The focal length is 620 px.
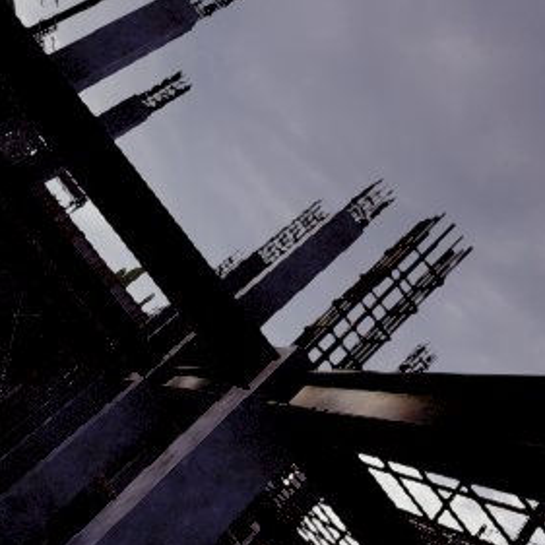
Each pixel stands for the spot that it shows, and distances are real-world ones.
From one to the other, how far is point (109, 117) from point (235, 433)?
11.8m

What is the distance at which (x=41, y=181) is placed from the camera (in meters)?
14.6

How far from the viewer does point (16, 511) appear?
903cm

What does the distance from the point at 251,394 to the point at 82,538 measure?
5.12 ft

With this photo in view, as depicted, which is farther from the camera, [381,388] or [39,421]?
[39,421]

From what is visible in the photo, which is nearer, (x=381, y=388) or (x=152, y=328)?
(x=381, y=388)

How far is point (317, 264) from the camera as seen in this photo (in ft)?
36.1

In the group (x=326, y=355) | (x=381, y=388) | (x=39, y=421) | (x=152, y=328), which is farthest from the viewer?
(x=152, y=328)

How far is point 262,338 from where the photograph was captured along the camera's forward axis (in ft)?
17.6

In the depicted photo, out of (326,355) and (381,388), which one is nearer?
(381,388)

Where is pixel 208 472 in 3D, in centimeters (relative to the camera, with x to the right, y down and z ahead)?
(-47, 145, 495)

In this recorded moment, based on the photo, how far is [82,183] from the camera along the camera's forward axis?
514 cm

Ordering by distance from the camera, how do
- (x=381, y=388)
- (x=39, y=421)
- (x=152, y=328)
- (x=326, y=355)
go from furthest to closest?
(x=152, y=328) → (x=39, y=421) → (x=326, y=355) → (x=381, y=388)

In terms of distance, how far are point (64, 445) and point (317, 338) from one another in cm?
555

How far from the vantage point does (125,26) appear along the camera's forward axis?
1029 cm

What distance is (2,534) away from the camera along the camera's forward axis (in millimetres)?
8947

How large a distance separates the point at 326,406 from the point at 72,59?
7.83 m

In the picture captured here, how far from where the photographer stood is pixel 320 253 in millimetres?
11064

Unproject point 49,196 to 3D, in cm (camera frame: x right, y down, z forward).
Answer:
(-1431, -511, 4055)

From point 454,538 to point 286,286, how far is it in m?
8.14

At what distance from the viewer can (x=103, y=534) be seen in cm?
469

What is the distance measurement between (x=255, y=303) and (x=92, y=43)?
511 centimetres

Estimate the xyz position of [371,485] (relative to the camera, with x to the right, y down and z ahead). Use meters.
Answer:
(0.88, 1.81, 5.70)
